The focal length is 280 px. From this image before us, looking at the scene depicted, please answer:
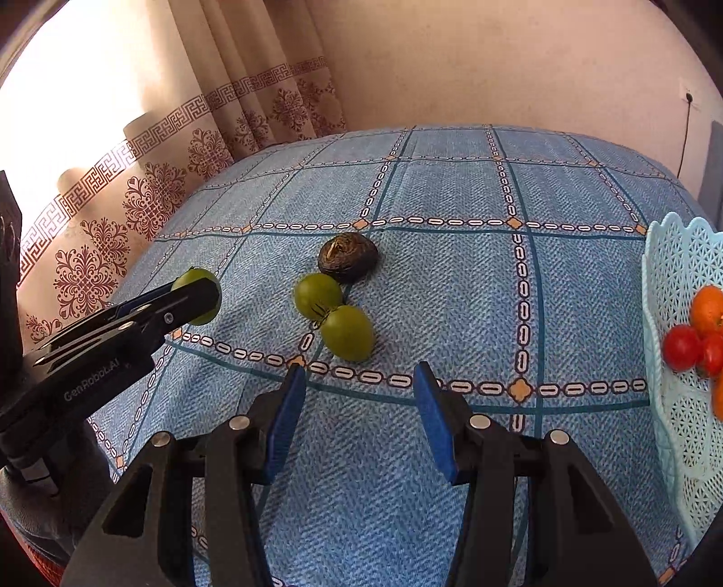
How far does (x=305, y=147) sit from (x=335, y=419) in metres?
0.42

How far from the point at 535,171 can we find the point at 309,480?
1.055 ft

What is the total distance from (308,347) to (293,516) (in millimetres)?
100

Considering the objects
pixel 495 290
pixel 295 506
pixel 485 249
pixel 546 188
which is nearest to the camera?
pixel 295 506

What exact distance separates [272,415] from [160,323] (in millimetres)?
72

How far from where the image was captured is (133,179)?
319mm

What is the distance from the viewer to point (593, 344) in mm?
113

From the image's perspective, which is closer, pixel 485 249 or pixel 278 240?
pixel 485 249

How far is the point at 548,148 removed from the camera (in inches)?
9.95

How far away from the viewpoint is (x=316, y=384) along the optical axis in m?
0.15

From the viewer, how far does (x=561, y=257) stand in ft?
0.51

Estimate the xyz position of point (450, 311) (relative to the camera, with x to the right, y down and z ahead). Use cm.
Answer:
(5.3, 0.8, 15.6)

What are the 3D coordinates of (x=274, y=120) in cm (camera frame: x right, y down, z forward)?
(-23.5, -49.7, 63.8)

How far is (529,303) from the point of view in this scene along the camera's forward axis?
5.62 inches

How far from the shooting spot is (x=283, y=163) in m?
0.37

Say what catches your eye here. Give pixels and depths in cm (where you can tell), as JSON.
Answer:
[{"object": "dark wrinkled fruit", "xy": [348, 256], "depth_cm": 18.0}, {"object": "pale blue lattice basket", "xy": [664, 289]}]

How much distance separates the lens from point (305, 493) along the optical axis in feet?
0.36

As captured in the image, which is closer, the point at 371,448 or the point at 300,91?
the point at 371,448
